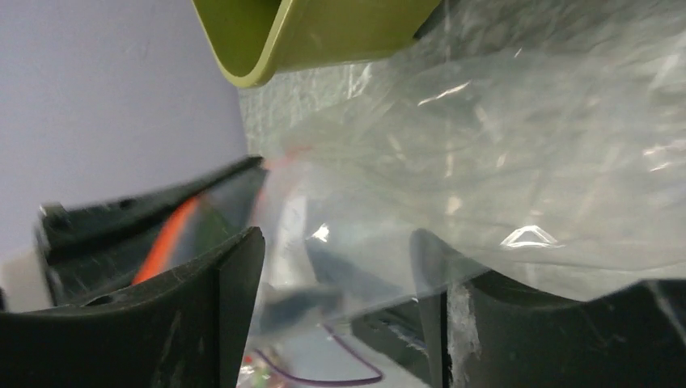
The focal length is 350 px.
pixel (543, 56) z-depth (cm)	25.3
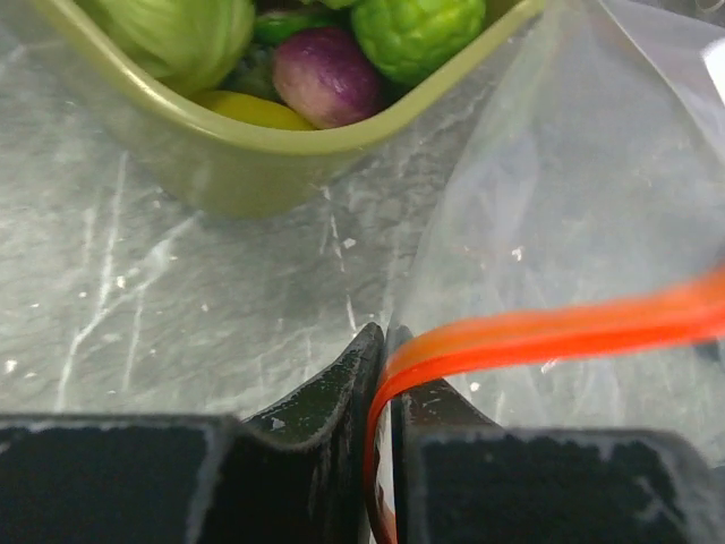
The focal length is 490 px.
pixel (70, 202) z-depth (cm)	29.9
